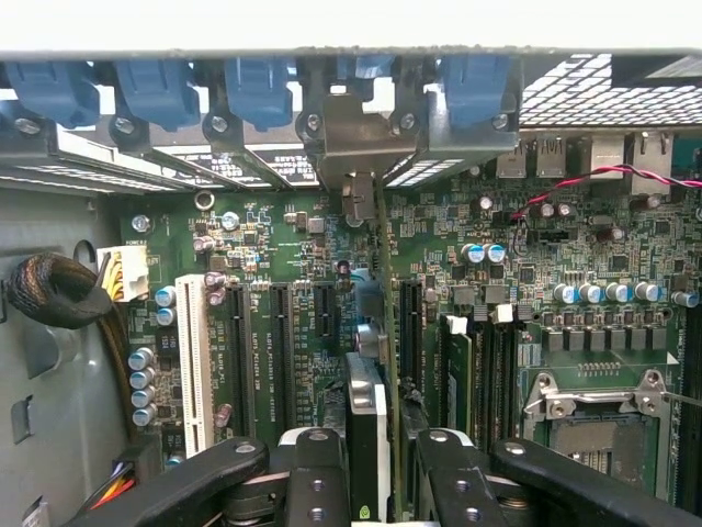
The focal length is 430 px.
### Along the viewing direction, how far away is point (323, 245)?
20.6 centimeters.

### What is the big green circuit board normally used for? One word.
Computing

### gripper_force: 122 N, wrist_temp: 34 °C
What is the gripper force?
122 N

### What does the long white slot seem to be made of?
It seems to be made of plastic.

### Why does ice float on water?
Ice floats because it is less dense than liquid water.

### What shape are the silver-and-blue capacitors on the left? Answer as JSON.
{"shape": "cylinder"}

